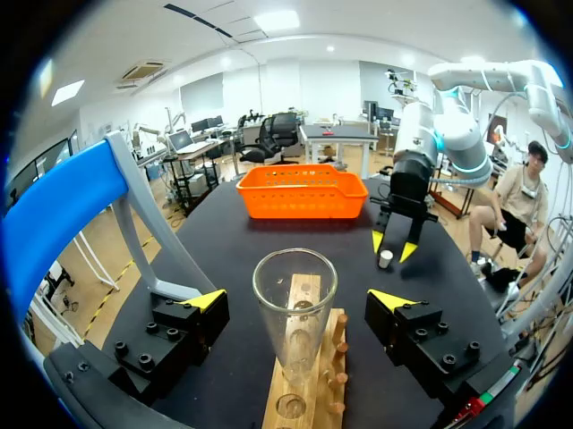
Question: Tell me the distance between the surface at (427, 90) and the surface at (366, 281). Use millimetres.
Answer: Roughly 6349 mm.

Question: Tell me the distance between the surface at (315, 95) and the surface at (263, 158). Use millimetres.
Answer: Roughly 3448 mm.

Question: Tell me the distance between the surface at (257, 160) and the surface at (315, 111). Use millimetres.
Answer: Roughly 3309 mm.

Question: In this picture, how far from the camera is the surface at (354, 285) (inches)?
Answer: Roughly 11.0 in.

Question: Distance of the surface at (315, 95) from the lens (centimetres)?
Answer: Roughly 410.3 cm.

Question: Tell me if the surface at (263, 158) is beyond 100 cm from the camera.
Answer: Yes.

